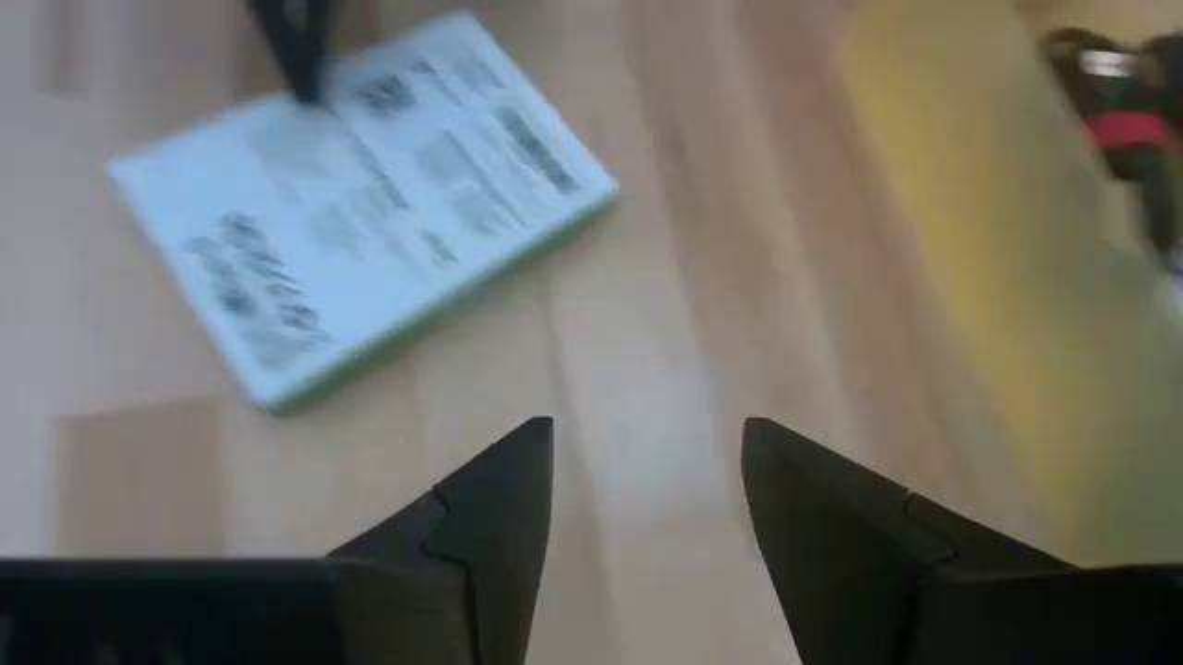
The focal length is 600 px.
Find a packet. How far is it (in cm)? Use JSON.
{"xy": [361, 193], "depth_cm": 18.0}
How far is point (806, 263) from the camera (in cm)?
20.8
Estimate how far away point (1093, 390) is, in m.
0.212
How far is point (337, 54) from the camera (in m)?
0.201
